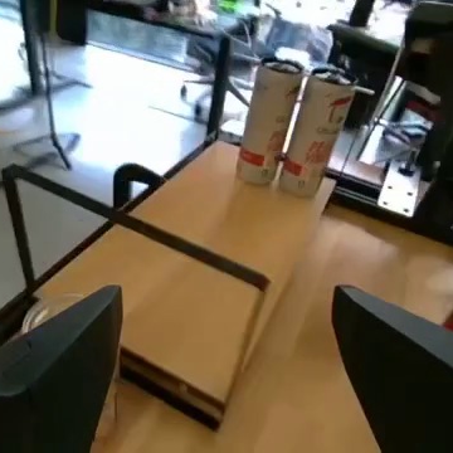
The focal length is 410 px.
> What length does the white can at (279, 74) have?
15.8 cm
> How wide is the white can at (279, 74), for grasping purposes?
5.2 cm
